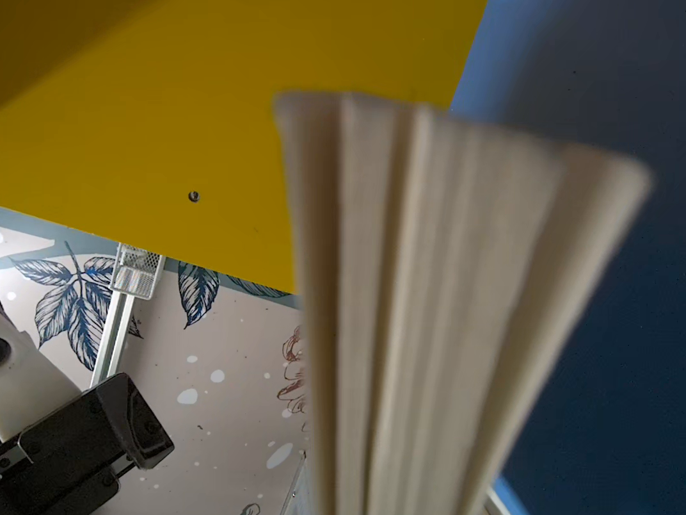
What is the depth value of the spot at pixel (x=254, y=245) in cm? about 26.6 cm
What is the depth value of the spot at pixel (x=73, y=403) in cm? about 29.8 cm
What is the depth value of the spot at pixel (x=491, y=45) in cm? about 24.0 cm
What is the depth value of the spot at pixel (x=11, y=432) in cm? about 29.1 cm
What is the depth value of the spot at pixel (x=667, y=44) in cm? about 12.9 cm
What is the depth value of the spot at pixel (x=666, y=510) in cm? about 9.0 cm
